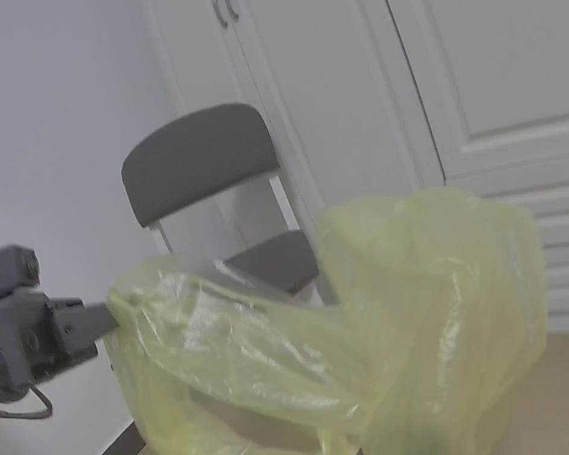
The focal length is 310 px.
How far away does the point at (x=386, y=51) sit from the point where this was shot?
Roughly 22.3in.
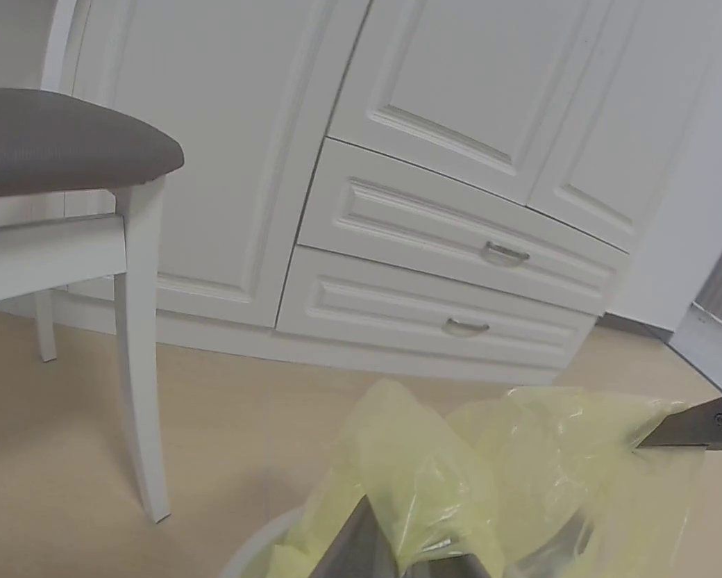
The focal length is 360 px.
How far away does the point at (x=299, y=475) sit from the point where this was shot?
Roughly 19.9in.
